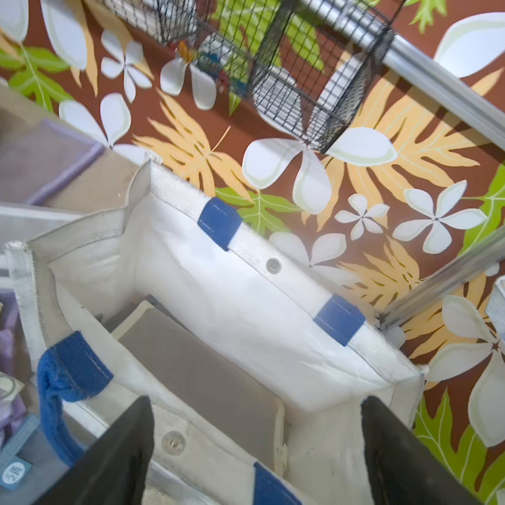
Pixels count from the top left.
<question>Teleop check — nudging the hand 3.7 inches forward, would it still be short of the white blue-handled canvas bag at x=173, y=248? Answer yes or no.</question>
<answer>yes</answer>
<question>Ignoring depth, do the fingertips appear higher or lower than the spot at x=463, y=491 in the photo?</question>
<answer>higher</answer>
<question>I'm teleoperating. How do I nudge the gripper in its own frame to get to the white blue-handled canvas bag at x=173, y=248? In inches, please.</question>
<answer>3.6 inches to the left, then 1.7 inches down, then 8.2 inches forward</answer>
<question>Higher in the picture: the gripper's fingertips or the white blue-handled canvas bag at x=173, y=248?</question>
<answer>the white blue-handled canvas bag at x=173, y=248</answer>
